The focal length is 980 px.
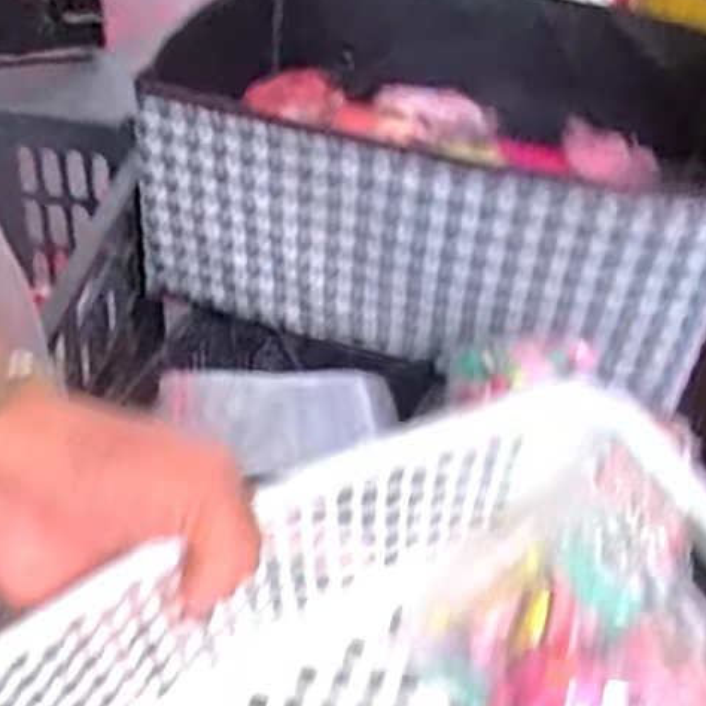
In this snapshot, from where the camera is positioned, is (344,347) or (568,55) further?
(568,55)

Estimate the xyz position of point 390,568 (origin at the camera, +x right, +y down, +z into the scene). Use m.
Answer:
(0.016, 0.089, 0.403)

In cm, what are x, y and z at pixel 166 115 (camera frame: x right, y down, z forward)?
(-12.3, -15.6, 65.3)

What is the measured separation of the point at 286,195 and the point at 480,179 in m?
0.135

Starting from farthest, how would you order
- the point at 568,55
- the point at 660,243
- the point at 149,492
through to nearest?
the point at 568,55
the point at 660,243
the point at 149,492

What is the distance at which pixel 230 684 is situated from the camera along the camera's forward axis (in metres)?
0.376

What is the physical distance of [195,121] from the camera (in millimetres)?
641

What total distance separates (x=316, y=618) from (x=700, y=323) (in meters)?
0.358

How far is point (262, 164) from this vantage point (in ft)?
2.119

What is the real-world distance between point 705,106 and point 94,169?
1.613 ft

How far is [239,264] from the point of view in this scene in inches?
28.19

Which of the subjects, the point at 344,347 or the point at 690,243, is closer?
the point at 690,243

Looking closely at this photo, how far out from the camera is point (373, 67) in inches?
36.58

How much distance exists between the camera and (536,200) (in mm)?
586

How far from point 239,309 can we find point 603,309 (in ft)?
0.889

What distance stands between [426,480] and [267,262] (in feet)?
1.196

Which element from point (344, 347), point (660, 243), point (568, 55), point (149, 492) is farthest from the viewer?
point (568, 55)

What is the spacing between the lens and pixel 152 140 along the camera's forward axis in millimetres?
671

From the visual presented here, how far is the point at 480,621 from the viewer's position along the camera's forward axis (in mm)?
376

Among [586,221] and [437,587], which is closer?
[437,587]

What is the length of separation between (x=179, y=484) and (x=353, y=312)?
0.416 m

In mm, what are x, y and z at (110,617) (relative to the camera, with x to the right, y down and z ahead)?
(-80, 87, 319)

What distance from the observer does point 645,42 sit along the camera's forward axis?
80.2cm
